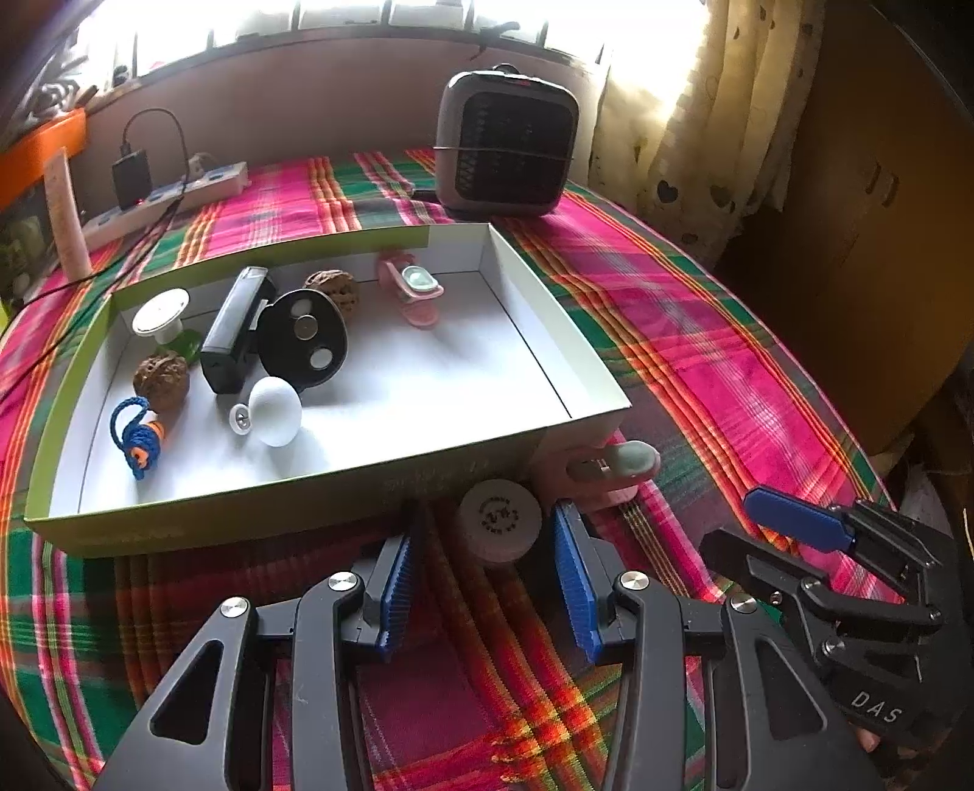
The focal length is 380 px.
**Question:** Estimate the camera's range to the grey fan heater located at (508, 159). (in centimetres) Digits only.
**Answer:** 25.4

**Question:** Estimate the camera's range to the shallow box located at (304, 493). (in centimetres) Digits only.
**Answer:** 9.4

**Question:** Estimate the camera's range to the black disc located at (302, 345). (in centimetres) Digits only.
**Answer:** 14.4

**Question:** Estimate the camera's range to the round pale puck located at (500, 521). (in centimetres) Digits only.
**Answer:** 11.3

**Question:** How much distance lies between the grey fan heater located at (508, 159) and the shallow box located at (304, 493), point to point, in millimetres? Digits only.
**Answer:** 288

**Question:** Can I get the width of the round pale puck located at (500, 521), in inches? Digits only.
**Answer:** 1.1

